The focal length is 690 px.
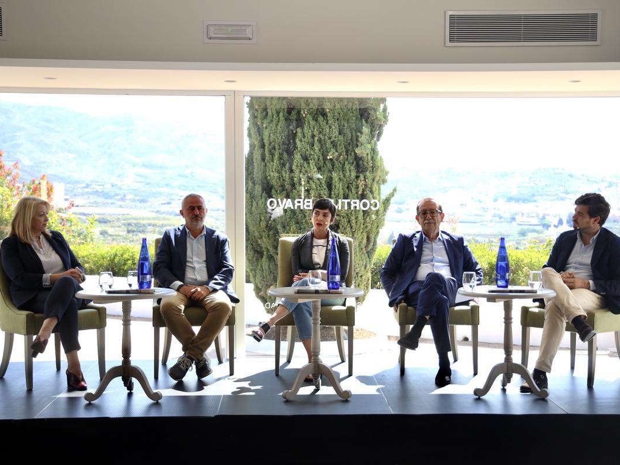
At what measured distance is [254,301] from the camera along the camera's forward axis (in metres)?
6.17

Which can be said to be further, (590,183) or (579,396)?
(590,183)

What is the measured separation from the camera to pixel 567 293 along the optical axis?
4.81 metres

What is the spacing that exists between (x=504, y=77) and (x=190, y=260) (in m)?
2.85

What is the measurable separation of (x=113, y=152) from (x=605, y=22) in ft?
14.0

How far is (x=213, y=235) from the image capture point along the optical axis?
5426 millimetres

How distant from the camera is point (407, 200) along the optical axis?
244 inches

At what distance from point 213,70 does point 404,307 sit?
2.29 metres

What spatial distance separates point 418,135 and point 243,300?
2159 millimetres

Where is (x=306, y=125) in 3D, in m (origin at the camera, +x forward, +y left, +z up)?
(6.11, 0.03, 0.95)

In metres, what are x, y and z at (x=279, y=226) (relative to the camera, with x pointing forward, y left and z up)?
(6.14, 0.27, 0.05)

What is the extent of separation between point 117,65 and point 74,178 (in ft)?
4.68

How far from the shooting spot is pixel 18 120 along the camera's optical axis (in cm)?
613

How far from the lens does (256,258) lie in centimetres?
615

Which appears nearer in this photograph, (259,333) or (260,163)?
(259,333)

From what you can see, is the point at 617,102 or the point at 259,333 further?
the point at 617,102

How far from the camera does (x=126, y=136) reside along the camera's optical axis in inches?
242

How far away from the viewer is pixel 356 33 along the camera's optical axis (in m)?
5.46

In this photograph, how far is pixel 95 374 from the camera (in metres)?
5.27

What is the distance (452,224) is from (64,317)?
11.0 feet

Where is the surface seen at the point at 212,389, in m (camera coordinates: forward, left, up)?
(4.82, 0.68, -1.10)
